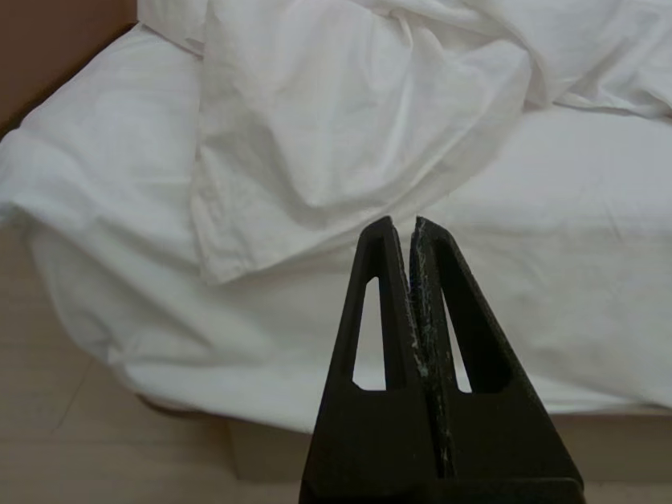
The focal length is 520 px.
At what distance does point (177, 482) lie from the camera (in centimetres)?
78.2

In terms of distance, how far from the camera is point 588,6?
41.6cm

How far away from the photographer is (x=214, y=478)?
783 mm

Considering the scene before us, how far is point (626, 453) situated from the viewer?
0.707m

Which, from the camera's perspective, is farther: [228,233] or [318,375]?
[318,375]

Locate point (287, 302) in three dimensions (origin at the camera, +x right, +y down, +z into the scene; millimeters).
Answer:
(-46, 49, 498)

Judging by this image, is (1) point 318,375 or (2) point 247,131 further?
(1) point 318,375

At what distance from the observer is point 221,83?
394 mm

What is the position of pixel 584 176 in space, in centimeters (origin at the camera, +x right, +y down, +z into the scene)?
(21.2, -6.5, 43.1)

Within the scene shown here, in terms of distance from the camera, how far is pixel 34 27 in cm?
171.7

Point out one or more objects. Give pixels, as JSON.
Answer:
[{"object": "bed", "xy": [412, 453]}]

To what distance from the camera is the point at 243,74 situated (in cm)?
38.5

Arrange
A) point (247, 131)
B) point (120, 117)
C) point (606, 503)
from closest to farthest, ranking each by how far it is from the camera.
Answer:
point (247, 131) < point (120, 117) < point (606, 503)

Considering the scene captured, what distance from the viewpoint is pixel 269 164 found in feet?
1.329

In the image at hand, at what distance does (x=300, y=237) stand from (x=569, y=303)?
0.816 feet

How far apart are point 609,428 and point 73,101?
0.729 metres

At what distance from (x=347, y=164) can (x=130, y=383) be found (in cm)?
32.0

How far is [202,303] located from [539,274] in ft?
1.001
